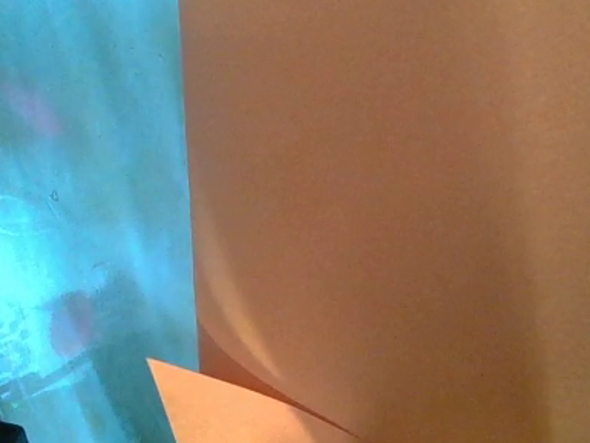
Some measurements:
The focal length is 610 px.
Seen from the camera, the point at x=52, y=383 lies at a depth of 24.0 cm.
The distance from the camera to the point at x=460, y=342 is 6.9 cm.
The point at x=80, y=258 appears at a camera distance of 18.0 cm.
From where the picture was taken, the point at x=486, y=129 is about 6.2 cm away.
